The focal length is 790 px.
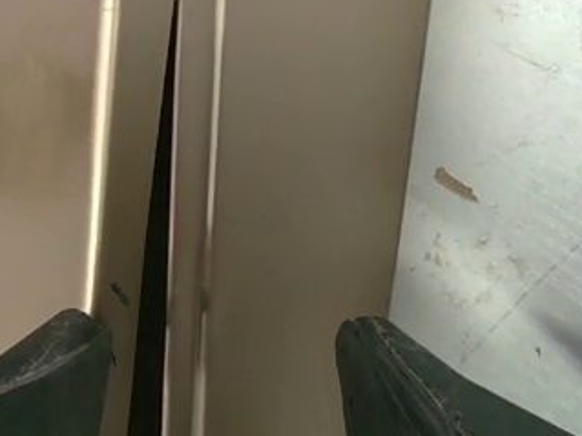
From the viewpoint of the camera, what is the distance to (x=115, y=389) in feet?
0.49

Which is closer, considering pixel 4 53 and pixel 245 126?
pixel 245 126

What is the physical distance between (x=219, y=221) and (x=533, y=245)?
0.201 ft

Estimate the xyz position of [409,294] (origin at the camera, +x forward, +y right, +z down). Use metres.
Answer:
(0.186, 0.027, 0.018)

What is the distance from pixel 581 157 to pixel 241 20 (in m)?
0.07

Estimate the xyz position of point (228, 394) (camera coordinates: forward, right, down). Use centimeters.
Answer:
(16.0, -1.3, 3.6)

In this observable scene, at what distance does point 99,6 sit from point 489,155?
8.2 centimetres

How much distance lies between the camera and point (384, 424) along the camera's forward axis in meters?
0.11

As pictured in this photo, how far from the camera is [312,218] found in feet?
0.54

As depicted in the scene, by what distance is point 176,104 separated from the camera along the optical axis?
0.14 m

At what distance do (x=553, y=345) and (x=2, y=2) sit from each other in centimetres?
14.2

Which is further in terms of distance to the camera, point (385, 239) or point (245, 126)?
point (385, 239)

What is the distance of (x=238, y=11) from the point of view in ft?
0.46

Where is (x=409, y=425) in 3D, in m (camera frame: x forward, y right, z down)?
(0.095, 0.014, 0.025)

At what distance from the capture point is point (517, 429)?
0.09m

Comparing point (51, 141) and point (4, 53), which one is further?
point (4, 53)

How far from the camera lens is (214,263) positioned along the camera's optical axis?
151 millimetres

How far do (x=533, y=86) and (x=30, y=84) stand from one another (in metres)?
0.10

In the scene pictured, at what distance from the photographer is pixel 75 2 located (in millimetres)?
142

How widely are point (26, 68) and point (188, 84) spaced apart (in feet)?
0.16

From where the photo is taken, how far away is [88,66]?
0.14 meters
